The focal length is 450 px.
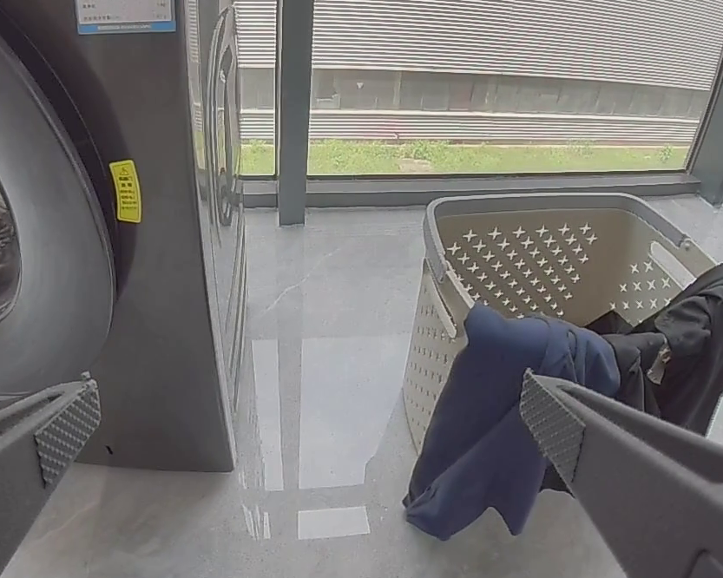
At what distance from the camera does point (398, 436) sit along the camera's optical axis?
2.387ft

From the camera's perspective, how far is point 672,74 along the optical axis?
120.9 cm

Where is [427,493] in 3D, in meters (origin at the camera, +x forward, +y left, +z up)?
(0.501, -0.074, -0.226)

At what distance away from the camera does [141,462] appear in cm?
58.8

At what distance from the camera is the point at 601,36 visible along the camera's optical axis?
3.541 ft

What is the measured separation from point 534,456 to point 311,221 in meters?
0.828

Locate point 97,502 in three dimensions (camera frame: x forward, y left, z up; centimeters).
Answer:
(56.8, 35.0, -31.9)

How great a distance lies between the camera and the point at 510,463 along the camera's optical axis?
44.5cm

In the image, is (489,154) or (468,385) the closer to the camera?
(468,385)

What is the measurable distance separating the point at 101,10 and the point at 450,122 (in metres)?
1.087

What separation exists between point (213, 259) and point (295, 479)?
0.396 m

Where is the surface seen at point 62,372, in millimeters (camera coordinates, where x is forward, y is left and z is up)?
(387, 279, -95)

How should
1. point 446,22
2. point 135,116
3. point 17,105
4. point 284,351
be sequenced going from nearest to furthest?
point 17,105 → point 135,116 → point 284,351 → point 446,22

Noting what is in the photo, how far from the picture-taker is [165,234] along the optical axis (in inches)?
13.27

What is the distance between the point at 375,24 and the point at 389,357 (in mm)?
751

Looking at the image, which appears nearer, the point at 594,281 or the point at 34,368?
the point at 34,368

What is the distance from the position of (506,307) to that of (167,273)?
561 millimetres

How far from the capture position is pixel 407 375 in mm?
740

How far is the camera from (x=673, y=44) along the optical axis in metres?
1.139

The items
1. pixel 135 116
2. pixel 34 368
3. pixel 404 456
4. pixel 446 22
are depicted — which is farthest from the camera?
pixel 446 22

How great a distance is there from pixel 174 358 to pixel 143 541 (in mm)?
306

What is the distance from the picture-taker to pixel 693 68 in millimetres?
1210
